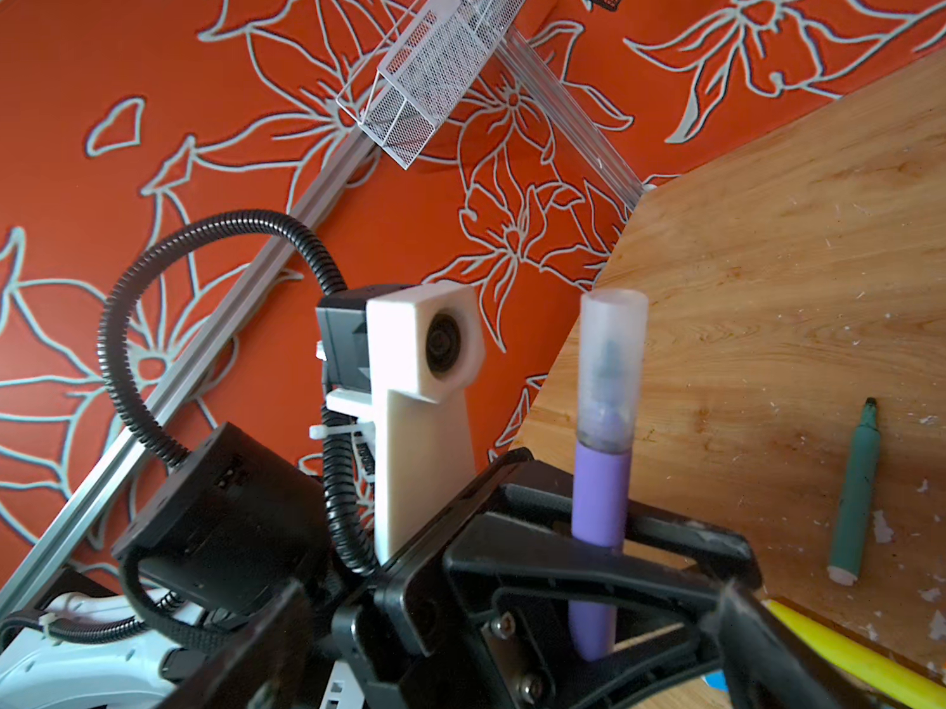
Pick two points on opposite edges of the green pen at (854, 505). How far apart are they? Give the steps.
Physical span ≈ 12.2 cm
Edge pixels: (840, 584), (875, 400)
Span in pixels = sqrt((875 - 840)^2 + (584 - 400)^2) = 187 px
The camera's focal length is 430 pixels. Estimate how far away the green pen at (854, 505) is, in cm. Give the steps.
Depth = focal length * physical span / span in pixels = 430 * 12.2 / 187 = 28.1 cm
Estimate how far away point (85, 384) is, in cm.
48.7
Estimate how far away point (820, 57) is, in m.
0.525
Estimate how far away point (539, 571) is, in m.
0.112
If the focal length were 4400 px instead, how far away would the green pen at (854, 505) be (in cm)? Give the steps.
Depth = focal length * physical span / span in pixels = 4400 * 12.2 / 187 = 287.1 cm
